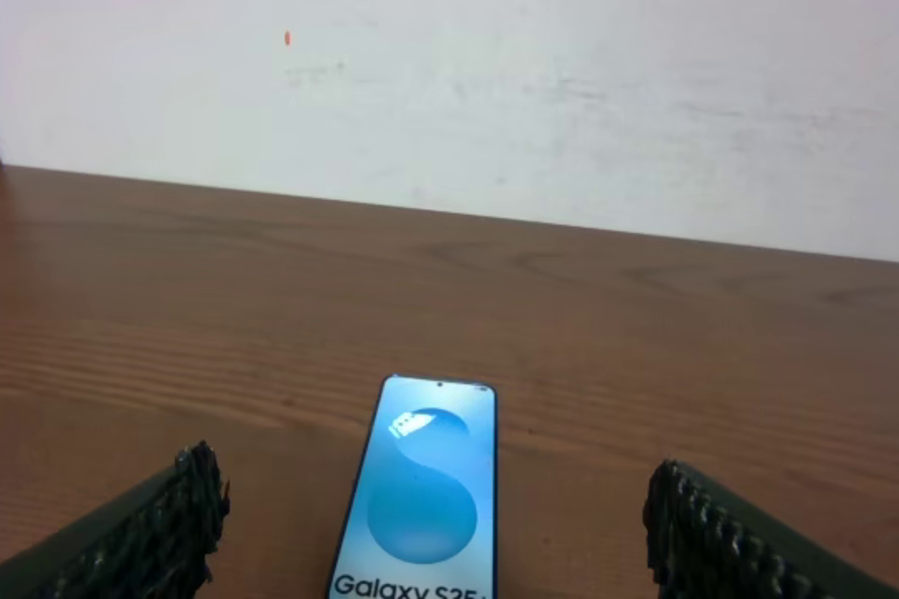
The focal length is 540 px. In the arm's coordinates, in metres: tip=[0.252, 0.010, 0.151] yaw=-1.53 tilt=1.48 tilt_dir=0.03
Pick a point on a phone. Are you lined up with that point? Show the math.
Phone: pixel (418, 541)
Spot straight below the gripper: below the picture
Error right in the picture ≈ 0.006 m
Error up in the picture ≈ 0.096 m
Picture right, in the arm's axes = (cos(yaw), sin(yaw)) = (cos(-1.53), sin(-1.53)) = (0.041, -0.999)
Picture up, in the arm's axes = (-sin(yaw), cos(yaw)) = (0.999, 0.041)
Move = error right × picture right + error up × picture up = 0.006 × (0.041, -0.999) + 0.096 × (0.999, 0.041) = (0.096, -0.002) m
Target = tip + move = (0.252, 0.010) + (0.096, -0.002) = (0.348, 0.008) m
Distance to move = √(0.096² + (-0.002)²) = 0.096 m
Lined up (within 0.02 m)? 0.096 ≥ 0.02, so no
